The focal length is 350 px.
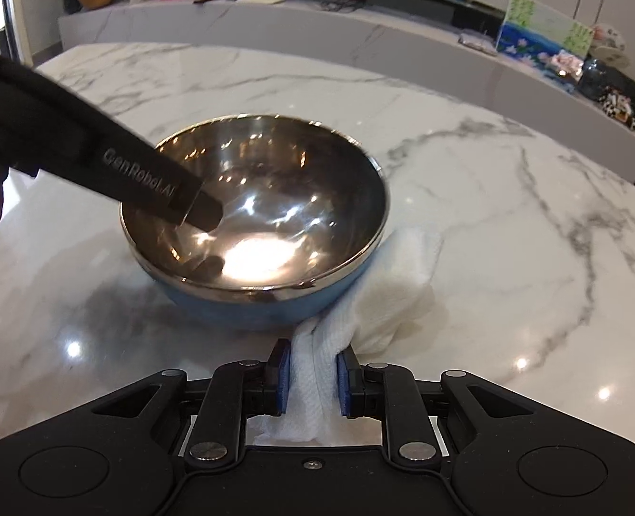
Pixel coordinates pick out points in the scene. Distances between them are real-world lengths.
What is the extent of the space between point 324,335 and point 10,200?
32.9 cm

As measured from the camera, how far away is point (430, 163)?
32.5 centimetres

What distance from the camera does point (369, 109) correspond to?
1.268 feet

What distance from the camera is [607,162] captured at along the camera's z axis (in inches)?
42.44

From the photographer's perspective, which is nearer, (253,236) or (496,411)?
(496,411)

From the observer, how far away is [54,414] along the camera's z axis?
143mm

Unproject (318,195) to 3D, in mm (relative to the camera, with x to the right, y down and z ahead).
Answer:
(0, -35, 199)

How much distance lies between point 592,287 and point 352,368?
26.8cm

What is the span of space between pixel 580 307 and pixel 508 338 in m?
0.090

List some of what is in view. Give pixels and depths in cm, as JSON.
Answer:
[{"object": "long marble counter", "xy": [363, 34], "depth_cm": 120.9}, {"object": "white cloth", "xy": [363, 305], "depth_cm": 14.1}]

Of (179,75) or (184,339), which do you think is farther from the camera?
(179,75)

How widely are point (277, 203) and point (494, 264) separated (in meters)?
0.167

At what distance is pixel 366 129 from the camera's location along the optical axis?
35.3 centimetres

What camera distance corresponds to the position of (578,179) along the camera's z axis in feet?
1.183

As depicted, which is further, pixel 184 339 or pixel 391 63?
pixel 391 63

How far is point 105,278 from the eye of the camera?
206 mm

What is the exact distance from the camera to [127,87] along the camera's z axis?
39.8cm

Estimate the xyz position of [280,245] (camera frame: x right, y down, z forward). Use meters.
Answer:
(-0.020, -0.007, 0.193)
